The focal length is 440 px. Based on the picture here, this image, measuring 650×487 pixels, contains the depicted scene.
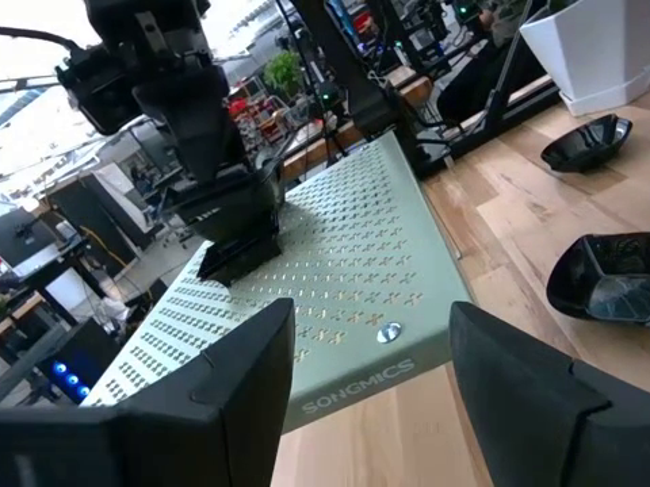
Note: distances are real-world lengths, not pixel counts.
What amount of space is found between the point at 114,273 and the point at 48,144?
163.3 cm

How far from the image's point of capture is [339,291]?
0.693 ft

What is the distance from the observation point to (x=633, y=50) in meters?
0.505

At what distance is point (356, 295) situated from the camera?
7.79 inches

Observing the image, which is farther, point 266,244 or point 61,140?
point 61,140

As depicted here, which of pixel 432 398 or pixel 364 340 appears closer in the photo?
pixel 364 340

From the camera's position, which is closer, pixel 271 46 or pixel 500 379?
pixel 500 379

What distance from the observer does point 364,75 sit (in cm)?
66.5

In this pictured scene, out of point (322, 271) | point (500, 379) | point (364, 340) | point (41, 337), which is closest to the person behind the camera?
point (500, 379)

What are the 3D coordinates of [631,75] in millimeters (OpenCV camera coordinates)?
(375, -206, 519)

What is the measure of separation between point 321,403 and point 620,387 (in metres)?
0.115

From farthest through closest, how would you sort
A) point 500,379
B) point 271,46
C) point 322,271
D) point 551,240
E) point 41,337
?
point 271,46 > point 41,337 > point 551,240 > point 322,271 > point 500,379

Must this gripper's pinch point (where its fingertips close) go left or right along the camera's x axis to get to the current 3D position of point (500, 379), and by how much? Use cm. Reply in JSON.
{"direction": "right", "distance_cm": 1.8}

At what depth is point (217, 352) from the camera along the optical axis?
0.075 metres

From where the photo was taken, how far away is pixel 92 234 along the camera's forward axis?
12.487 ft

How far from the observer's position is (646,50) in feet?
1.678

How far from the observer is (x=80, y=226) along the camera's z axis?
3.754 m

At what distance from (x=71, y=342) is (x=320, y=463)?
11.441 ft

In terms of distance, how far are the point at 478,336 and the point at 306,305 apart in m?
0.137

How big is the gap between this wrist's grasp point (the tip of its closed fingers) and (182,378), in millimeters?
56

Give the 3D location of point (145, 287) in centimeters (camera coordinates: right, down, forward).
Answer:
(-158.0, 38.9, 391.0)

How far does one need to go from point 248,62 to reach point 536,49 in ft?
12.730

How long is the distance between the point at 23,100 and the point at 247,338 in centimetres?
529.7

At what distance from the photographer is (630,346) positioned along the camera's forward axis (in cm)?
26.7

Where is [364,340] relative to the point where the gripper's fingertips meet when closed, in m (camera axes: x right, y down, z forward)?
(0.001, 0.017, 0.057)

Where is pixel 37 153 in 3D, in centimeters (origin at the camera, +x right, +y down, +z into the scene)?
(-280.8, -87.9, 434.8)

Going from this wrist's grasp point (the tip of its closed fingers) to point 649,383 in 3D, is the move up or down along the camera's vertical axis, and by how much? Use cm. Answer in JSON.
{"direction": "down", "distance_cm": 6.0}
